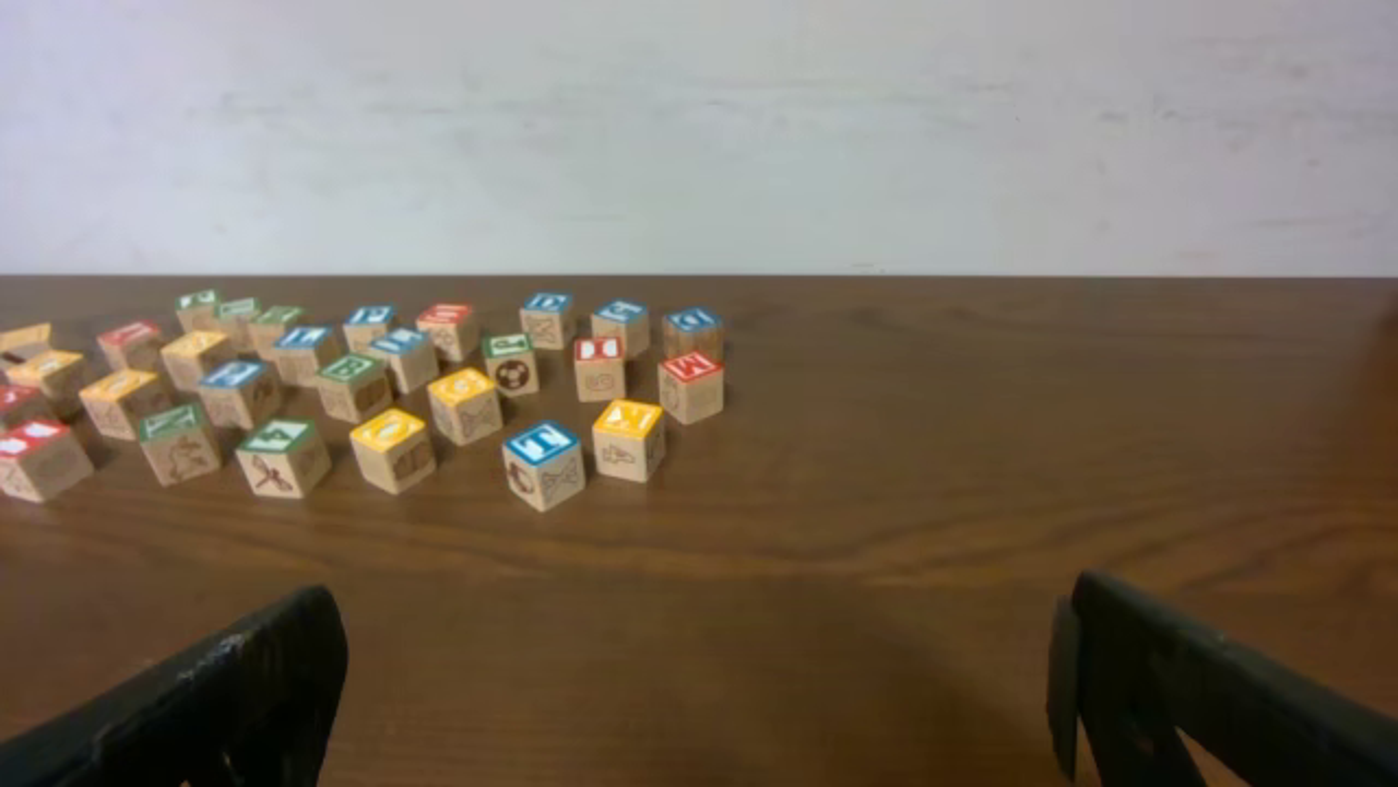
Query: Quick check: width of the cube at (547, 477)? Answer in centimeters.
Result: 4
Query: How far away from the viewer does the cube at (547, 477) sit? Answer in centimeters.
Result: 35
